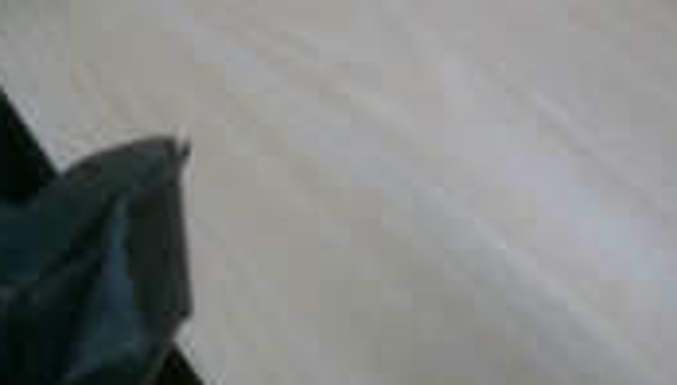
**Question:** How far apart are pixel column 114, row 134 and pixel column 110, row 223 in real space, point to point?
**Answer:** roughly 10.4 centimetres

**Question:** From the camera's point of view, is pixel column 344, row 270 or pixel column 60, row 383 farther away?
**Answer:** pixel column 344, row 270

**Question:** What's the extra depth of pixel column 250, row 297 beyond pixel column 110, row 223?
**Answer:** roughly 7.0 centimetres

**Question:** Could you check which is nearer to the camera, pixel column 91, row 243 or pixel column 332, row 68?
**Answer:** pixel column 91, row 243

**Question:** Along the viewing direction, how far away is pixel column 114, row 134?
**Answer:** roughly 18.1 centimetres

